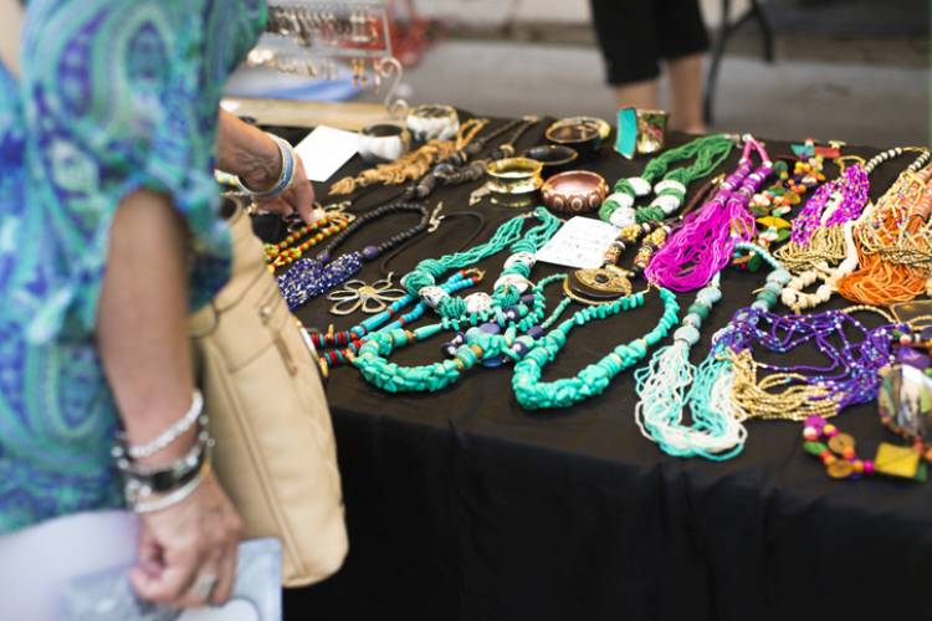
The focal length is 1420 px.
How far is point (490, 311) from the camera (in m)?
1.510
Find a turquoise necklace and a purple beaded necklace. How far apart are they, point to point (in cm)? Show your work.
Turquoise necklace: at (699, 383), depth ≈ 138.1 cm
Purple beaded necklace: at (831, 344), depth ≈ 140.9 cm
Difference across the image ≈ 14.1 cm
Depth difference = 140.9 - 138.1 = 2.8 cm
Total distance = √(difference across the image² + depth difference²) = √(14.1² + 2.8²) = 14.4 cm
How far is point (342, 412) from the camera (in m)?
1.424
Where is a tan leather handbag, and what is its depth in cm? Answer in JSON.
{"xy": [269, 416], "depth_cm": 122.1}
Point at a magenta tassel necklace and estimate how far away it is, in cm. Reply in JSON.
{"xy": [712, 229], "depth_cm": 160.7}
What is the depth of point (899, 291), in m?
1.462
